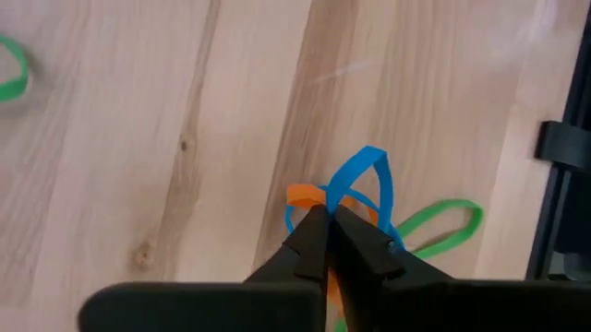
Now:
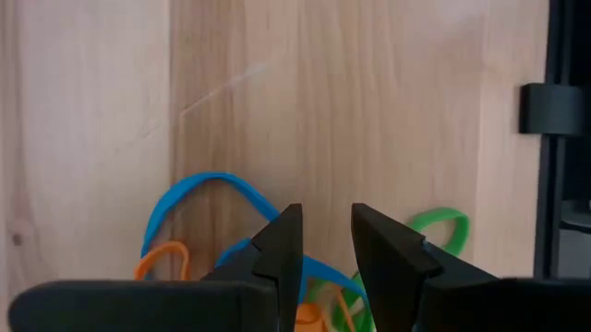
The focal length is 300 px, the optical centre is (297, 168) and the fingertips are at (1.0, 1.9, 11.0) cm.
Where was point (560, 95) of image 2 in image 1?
[574, 135]
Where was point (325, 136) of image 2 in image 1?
[391, 124]
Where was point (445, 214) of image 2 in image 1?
[465, 204]
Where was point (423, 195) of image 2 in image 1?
[451, 185]
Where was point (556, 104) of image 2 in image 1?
[568, 141]
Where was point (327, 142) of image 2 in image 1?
[391, 128]
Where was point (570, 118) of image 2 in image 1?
[578, 155]
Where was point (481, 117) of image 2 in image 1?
[506, 138]
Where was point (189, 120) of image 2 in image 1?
[304, 91]
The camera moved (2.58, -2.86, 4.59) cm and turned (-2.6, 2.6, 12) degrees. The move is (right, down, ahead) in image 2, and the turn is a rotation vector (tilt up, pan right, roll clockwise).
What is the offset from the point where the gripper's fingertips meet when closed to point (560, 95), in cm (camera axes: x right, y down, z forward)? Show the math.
Same point in image 1: (574, 135)
Lens distortion: small
With the camera's turn undone = (574, 135) rotated by (2.6, -2.6, -12) degrees = (539, 69)
Shift in y = 69 − 95 = -26 px
Pixels from centre = 69 − 168 = -99 px
Depth = (focal length × move down − pixels from centre × move ahead) / shift = (300 × (-2.86) − (-99) × 4.59) / (-26) = (-858 − (-454.41)) / (-26) = -403.59 / (-26) = 15.5 cm
Right of the camera ≈ 13.8 cm
Down from the camera ≈ -3.9 cm
Offset = (right, down, depth) − fingertips = (13.8, -3.9, 15.5) − (1.0, 1.9, 11.0) = (12.8, -5.8, 4.5) cm
If I closed now, would that point be between the fingertips? no
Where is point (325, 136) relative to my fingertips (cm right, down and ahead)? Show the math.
Same point in image 1: (391, 124)
Lens distortion: small
With the camera's turn undone = (391, 124) rotated by (2.6, -2.6, -12) degrees = (365, 94)
Shift in y = 94 − 136 = -42 px
Pixels from centre = 94 − 168 = -74 px
Depth = (focal length × move down − pixels from centre × move ahead) / shift = (300 × (-2.86) − (-74) × 4.59) / (-42) = (-858 − (-339.66)) / (-42) = -518.34 / (-42) = 12.3 cm
Right of the camera = (x − centre x) × depth / focal length = (325 − 297) × 12.3 / 300 = 1.1 cm
Down from the camera = (y − centre y) × depth / focal length = (136 − 168) × 12.3 / 300 = -1.3 cm
Offset = (right, down, depth) − fingertips = (1.1, -1.3, 12.3) − (1.0, 1.9, 11.0) = (0.1, -3.2, 1.3) cm
If I closed now, would that point be between the fingertips? no
